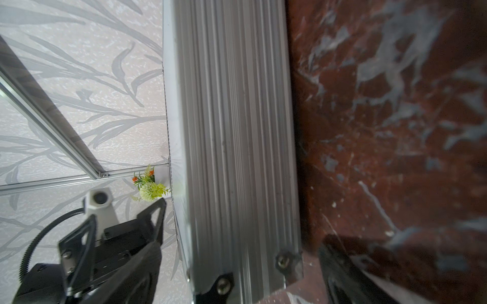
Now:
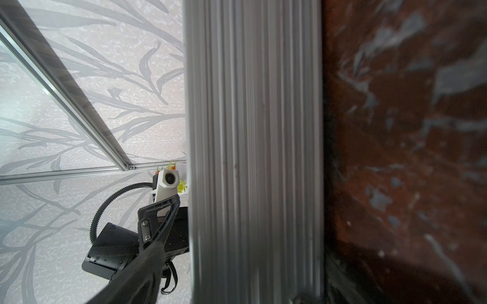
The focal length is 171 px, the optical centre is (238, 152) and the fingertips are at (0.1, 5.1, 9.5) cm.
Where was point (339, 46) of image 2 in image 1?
[298, 49]
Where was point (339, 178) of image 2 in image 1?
[303, 153]
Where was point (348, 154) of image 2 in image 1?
[308, 133]
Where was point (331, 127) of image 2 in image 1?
[295, 113]
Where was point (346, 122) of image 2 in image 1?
[305, 108]
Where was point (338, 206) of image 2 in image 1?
[304, 176]
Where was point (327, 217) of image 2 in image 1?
[299, 185]
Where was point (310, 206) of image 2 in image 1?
[286, 176]
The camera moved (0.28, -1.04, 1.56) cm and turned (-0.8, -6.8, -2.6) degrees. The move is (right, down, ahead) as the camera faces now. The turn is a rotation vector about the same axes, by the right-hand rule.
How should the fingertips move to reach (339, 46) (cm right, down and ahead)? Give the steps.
Match in image 1: (298, 49)
Lens distortion: small, but non-square pixels can throw off triangulation
Depth by eye ≈ 7.7 cm
Right of the camera ≈ 4.6 cm
Down from the camera ≈ -4.5 cm
Offset = (right, down, depth) − fingertips = (4.6, -4.5, 7.7) − (0.1, 5.1, 9.5) = (4.5, -9.6, -1.8) cm
If I closed now, would that point be between the fingertips? no
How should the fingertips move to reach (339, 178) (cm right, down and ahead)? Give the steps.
Match in image 1: (303, 153)
Lens distortion: small, but non-square pixels can throw off triangulation
Depth by eye ≈ 8.2 cm
Right of the camera ≈ 4.9 cm
Down from the camera ≈ 1.1 cm
Offset = (right, down, depth) − fingertips = (4.9, 1.1, 8.2) − (0.1, 5.1, 9.5) = (4.8, -4.0, -1.3) cm
If I closed now, would that point be between the fingertips? no
